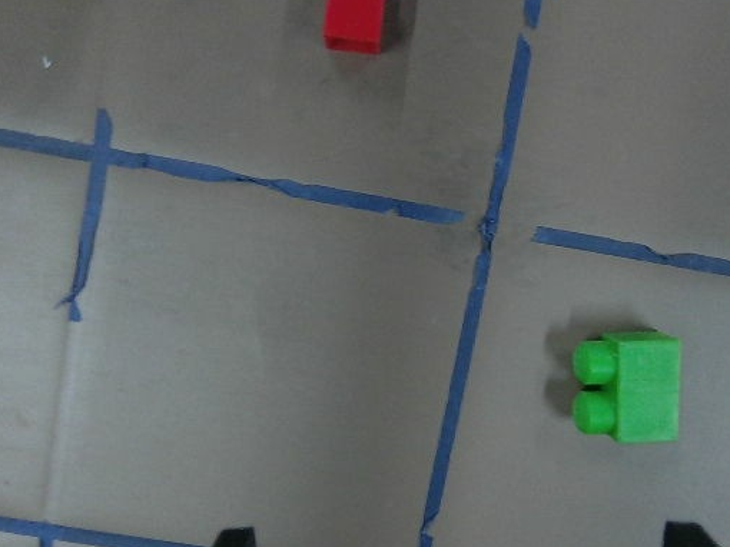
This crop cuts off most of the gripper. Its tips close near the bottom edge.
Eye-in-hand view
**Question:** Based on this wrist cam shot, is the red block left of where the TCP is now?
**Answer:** yes

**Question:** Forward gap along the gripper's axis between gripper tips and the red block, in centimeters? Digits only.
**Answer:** 22.3

